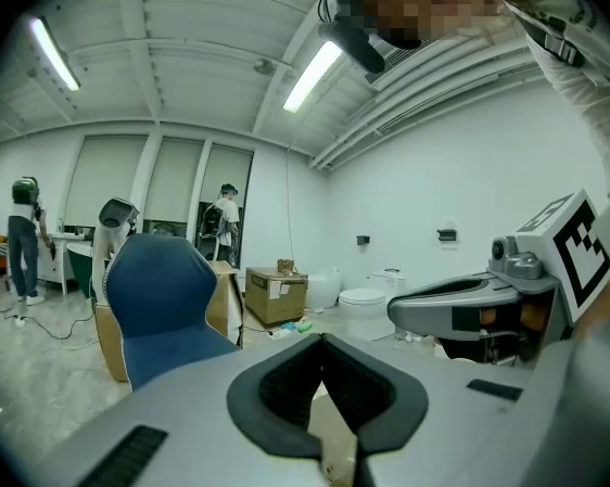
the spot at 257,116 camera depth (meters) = 2.13
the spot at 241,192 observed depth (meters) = 2.75
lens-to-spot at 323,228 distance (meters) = 3.28
